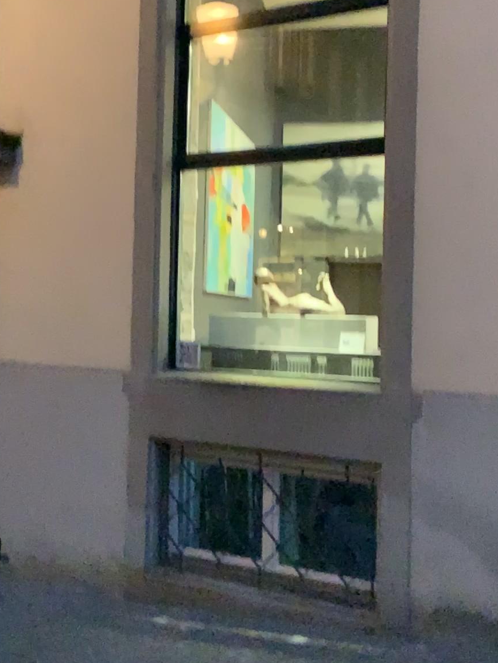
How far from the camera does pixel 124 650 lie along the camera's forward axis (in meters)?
4.49

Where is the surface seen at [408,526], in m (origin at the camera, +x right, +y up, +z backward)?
(0.82, -1.01, -4.88)

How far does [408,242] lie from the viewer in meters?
4.86

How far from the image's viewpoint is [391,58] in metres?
4.84

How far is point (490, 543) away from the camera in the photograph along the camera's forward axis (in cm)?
467

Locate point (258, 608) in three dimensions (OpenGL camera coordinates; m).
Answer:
(0.05, -1.51, -5.10)

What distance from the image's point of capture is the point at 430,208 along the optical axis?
4.81m

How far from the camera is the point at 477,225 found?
4.67 m

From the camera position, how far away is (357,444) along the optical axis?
504cm

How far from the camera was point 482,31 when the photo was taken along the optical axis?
4650mm

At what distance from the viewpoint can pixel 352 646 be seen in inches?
178
